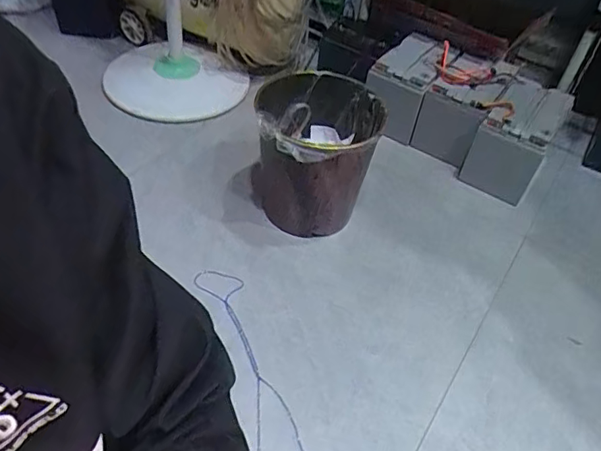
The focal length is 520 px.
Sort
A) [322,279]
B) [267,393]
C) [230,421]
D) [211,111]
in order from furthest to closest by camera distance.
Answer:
[211,111], [322,279], [267,393], [230,421]

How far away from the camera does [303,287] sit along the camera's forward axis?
1.01m

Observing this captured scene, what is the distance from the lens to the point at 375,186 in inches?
47.93

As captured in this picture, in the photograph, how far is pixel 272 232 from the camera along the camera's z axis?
1.10 meters

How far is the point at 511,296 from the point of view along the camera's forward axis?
1.04 m

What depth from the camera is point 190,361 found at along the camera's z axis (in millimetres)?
331

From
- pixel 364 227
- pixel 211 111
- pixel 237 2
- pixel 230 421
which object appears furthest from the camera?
pixel 211 111

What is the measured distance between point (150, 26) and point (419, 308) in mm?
1106

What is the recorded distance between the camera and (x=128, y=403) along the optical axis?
28.6cm

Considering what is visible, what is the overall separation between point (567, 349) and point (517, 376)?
13.9cm

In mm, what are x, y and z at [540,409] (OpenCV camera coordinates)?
(401, 307, 869)

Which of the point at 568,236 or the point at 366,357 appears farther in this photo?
the point at 568,236

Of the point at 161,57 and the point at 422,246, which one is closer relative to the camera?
the point at 422,246

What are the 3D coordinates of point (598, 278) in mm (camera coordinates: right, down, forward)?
(638, 114, 1115)

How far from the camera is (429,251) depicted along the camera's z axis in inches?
42.71

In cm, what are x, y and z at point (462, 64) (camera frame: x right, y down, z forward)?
(40.2, -40.0, 129.3)

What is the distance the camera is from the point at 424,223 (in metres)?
1.16

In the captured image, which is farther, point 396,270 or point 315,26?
point 315,26

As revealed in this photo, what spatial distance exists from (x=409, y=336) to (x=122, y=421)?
72.6cm

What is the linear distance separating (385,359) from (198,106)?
92.5cm

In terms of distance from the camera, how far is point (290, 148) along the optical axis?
904mm

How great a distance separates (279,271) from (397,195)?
0.38 m

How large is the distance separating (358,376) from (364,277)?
219 millimetres
